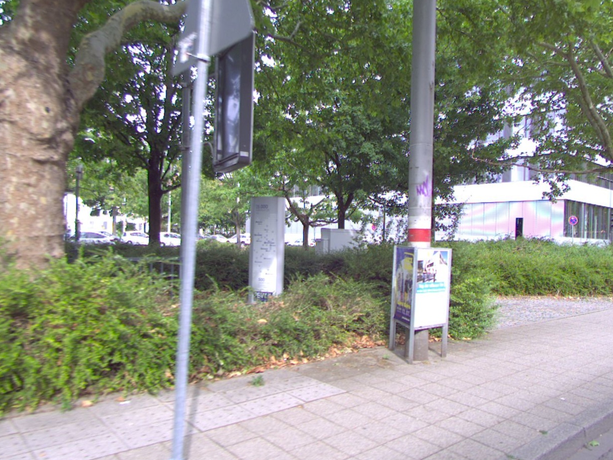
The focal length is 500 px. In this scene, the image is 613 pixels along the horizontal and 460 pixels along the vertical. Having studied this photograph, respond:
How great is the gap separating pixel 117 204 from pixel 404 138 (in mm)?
41454

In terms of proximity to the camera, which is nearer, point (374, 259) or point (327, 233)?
point (374, 259)

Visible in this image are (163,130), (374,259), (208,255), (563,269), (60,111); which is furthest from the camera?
(163,130)

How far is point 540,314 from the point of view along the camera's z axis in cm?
995

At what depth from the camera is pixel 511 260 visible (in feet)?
47.0

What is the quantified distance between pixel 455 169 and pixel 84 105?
25.6m

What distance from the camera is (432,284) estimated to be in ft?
18.7

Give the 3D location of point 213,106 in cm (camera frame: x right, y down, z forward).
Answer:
(-44, -56, 236)

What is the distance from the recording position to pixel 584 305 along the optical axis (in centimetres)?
1177

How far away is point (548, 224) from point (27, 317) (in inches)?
1799

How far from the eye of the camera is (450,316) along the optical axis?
702 centimetres

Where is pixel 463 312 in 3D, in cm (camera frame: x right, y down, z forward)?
(231, 117, 732)

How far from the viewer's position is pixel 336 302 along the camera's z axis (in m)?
6.41

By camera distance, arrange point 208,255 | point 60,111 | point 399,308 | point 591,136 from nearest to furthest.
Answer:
point 60,111 < point 399,308 < point 208,255 < point 591,136

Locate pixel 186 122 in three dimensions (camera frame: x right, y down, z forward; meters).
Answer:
(-1.69, -1.46, 7.08)

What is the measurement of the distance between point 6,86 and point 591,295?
1449 centimetres

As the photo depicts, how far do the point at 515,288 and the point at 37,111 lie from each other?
12.7 m

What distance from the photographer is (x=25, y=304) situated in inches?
148

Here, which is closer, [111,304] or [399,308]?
[111,304]

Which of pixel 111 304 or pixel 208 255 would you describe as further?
pixel 208 255

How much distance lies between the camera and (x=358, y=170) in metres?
19.8

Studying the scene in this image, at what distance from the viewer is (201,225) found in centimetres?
239

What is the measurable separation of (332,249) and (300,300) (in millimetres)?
8006
